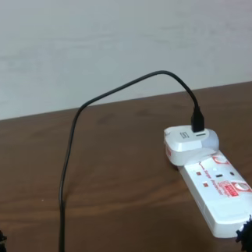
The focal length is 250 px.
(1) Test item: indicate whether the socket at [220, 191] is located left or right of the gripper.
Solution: right
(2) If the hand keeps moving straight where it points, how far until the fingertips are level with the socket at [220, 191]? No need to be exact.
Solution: 7 inches
